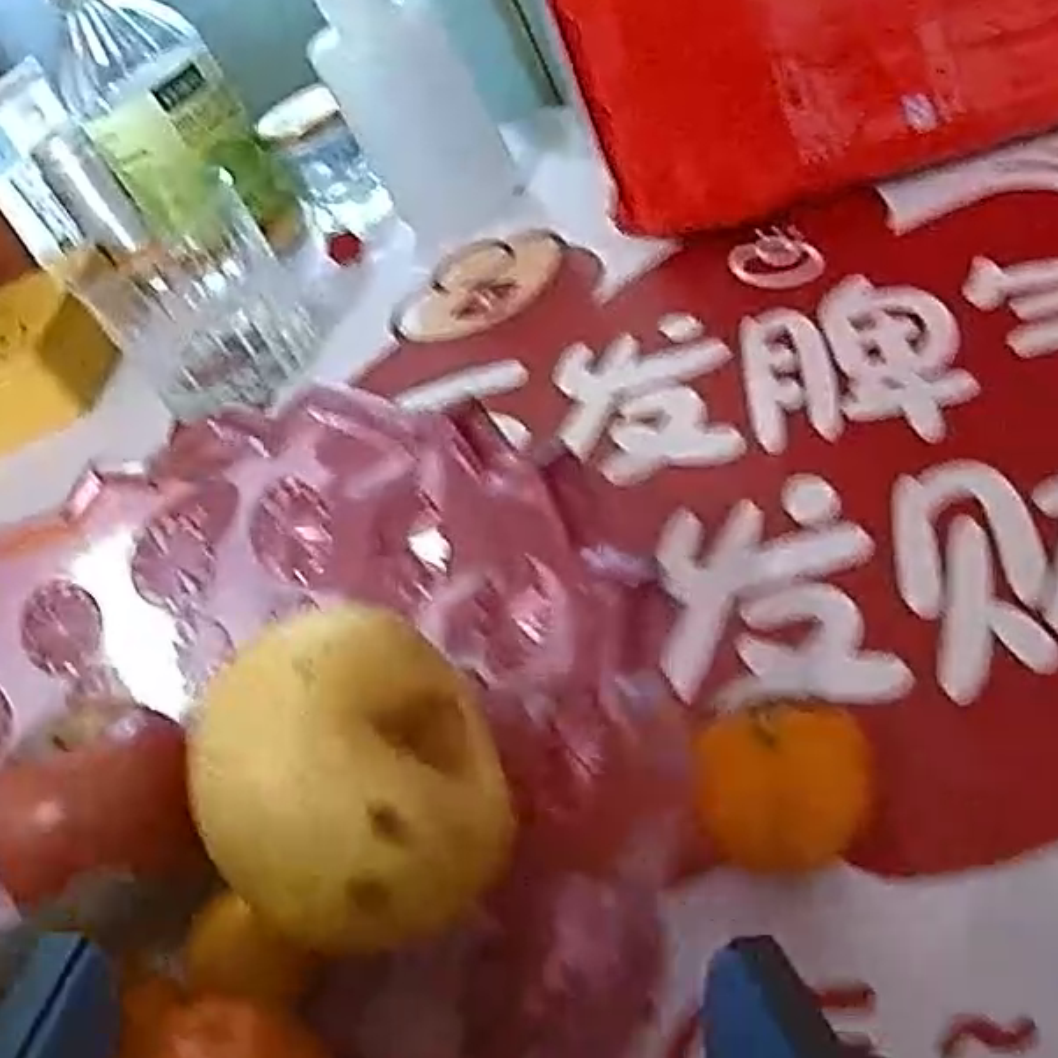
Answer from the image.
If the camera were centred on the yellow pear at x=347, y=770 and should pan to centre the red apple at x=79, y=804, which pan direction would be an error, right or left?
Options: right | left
right
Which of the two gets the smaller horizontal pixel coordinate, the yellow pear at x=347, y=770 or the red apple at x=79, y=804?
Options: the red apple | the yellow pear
the red apple
